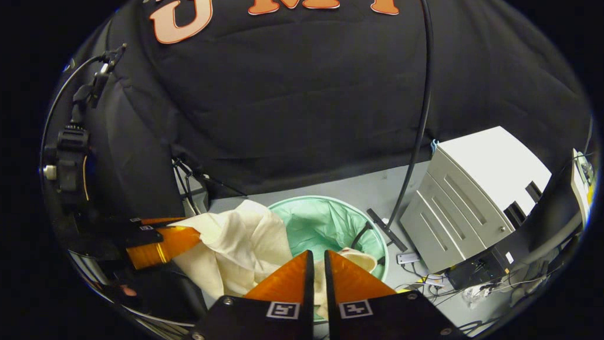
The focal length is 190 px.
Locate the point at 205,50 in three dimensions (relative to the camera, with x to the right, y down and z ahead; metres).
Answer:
(-0.398, -0.533, 0.531)

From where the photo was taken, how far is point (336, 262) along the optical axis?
5.08 inches

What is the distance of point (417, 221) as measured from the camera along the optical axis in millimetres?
640

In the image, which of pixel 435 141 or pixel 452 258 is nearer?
pixel 452 258

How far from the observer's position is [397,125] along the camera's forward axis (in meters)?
0.92

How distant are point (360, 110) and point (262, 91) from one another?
1.538 ft

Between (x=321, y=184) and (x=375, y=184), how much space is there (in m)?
0.31

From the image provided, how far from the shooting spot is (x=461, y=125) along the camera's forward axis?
0.97m

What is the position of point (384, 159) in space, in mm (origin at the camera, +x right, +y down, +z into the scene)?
(512, -73, 1084)

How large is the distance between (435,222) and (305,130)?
2.375 feet

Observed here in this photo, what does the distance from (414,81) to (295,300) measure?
107.0 centimetres

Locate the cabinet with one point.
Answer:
(476,191)

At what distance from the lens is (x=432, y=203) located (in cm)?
54.1

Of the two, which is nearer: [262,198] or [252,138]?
[252,138]

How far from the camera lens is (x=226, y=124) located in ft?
2.60

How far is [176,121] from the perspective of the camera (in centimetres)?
70.8

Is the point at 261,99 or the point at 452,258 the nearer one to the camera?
the point at 452,258

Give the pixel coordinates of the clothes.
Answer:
(235, 244)

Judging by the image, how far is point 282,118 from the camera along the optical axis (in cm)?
81.9
